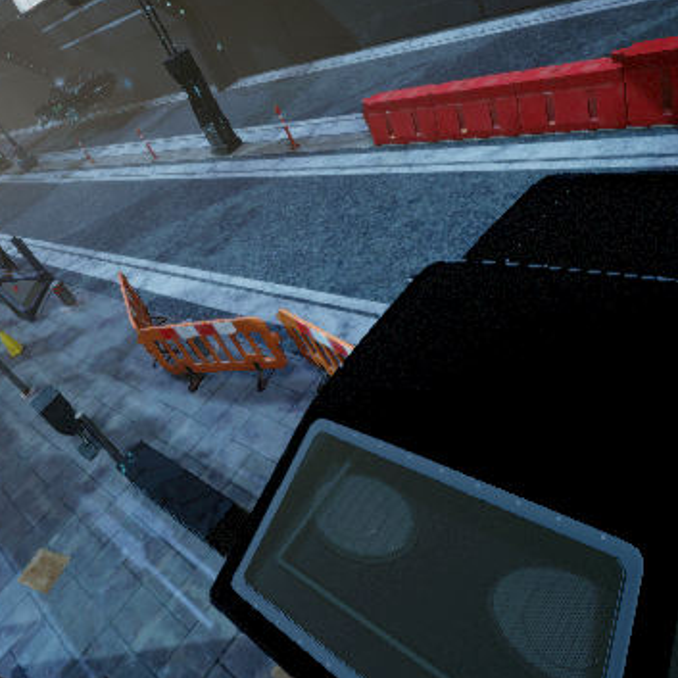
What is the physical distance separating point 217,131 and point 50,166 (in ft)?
39.6

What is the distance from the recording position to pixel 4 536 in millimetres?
7123

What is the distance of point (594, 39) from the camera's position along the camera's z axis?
10.6 m

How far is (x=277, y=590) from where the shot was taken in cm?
304

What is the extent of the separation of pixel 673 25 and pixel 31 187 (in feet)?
64.9

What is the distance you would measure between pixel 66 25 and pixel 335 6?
14.1 meters

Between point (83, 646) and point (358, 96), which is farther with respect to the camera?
point (358, 96)

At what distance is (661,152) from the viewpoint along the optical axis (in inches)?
299

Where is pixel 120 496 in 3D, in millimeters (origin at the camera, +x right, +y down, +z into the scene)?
(-2525, 1770, 6857)

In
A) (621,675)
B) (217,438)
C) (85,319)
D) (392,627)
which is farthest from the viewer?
(85,319)

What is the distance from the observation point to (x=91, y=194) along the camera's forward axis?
1674 cm

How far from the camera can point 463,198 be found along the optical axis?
8.57m

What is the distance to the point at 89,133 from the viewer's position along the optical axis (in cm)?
2383

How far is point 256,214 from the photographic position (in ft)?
36.2

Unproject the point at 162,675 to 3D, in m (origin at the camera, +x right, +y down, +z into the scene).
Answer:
(-1.48, 2.73, 5.09)

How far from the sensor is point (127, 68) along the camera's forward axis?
910 inches

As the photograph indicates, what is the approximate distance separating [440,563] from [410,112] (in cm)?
871

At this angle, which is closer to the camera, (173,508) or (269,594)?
(269,594)

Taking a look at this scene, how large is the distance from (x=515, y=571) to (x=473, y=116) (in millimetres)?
8145

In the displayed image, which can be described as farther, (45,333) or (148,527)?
(45,333)

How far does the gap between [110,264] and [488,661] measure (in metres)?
11.4

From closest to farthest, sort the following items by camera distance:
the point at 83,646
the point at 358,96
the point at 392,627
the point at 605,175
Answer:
1. the point at 392,627
2. the point at 605,175
3. the point at 83,646
4. the point at 358,96

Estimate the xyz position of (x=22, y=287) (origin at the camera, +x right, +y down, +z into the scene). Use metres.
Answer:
(-6.64, -1.10, 12.02)
